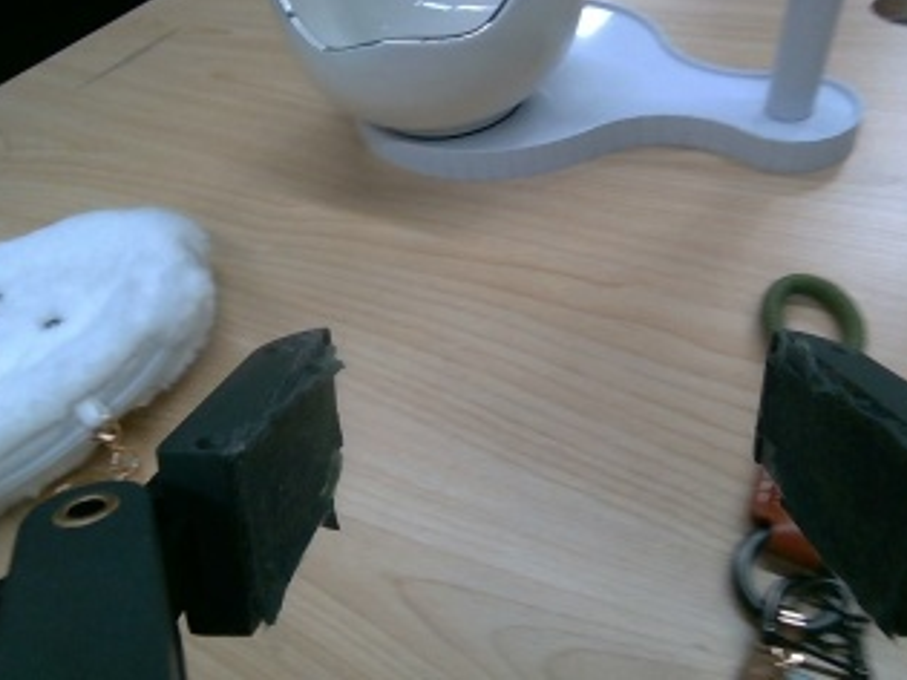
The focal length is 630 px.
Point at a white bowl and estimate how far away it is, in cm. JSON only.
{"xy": [427, 59], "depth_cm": 23.5}
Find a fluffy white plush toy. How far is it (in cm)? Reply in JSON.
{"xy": [59, 327], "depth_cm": 22.4}
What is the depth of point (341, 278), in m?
0.26
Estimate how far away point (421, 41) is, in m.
0.23
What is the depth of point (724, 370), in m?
0.20
